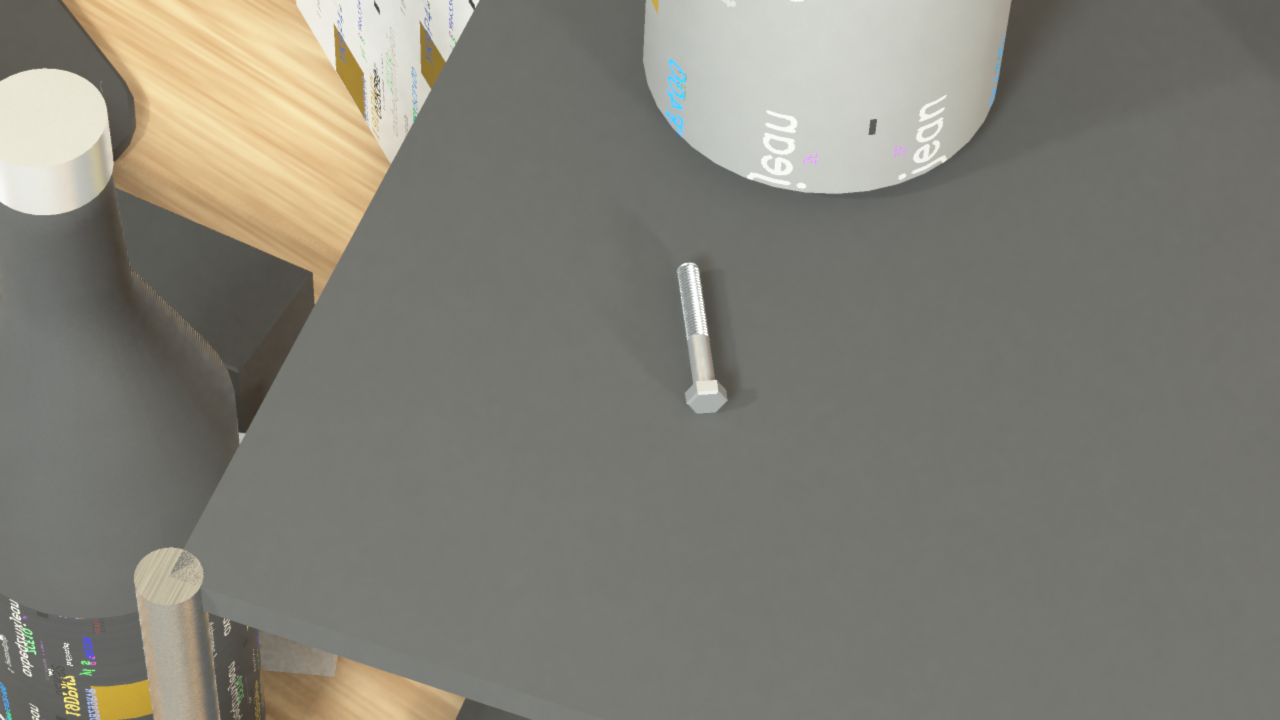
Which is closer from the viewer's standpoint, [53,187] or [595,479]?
[595,479]

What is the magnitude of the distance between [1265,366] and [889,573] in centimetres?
10.3

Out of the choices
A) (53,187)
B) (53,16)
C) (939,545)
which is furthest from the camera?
(53,16)

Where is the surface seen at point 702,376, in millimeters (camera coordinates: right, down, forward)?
(14, 4, 786)

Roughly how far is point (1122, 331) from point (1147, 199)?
0.129 ft

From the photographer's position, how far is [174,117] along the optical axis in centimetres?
122.9

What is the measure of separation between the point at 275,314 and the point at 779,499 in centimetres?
35.5

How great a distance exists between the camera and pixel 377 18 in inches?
46.06

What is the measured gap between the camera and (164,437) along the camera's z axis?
0.896 m

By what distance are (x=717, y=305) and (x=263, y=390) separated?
33.2 centimetres

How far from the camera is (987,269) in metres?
0.815

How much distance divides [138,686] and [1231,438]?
31.8 cm

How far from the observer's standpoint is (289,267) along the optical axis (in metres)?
1.108

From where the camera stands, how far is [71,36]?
1236 mm

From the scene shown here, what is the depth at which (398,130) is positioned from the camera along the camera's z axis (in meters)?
1.194

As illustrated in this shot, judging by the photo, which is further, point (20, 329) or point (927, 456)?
point (20, 329)

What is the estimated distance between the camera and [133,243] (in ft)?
3.649

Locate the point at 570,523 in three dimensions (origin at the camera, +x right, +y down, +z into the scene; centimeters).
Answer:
(-1.5, 3.5, 76.9)

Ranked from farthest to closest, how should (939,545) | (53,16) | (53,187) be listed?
(53,16) → (53,187) → (939,545)

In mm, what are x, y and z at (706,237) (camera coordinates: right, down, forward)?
(15, -28, 818)

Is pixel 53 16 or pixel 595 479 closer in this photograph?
pixel 595 479

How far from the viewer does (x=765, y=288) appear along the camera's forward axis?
31.86 inches

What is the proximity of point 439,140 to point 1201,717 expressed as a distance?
0.222 meters
